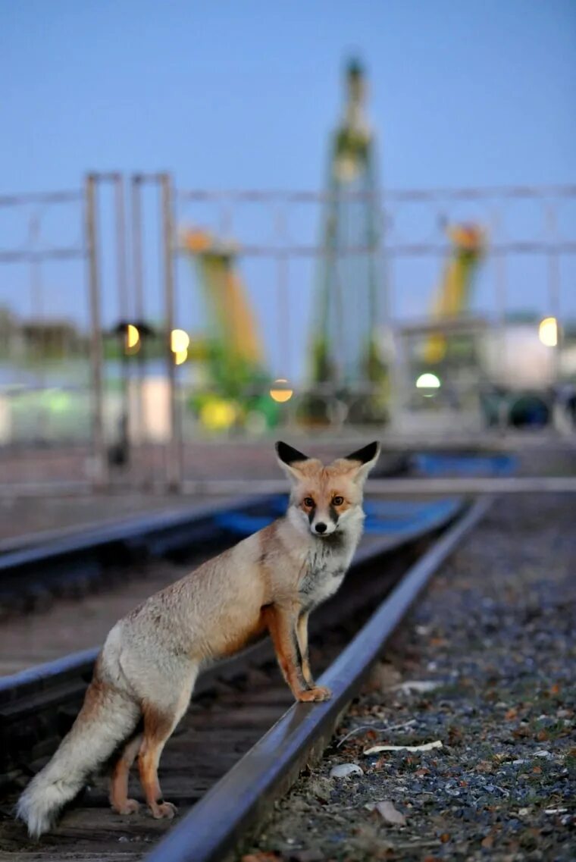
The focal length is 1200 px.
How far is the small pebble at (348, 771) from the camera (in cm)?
387.9
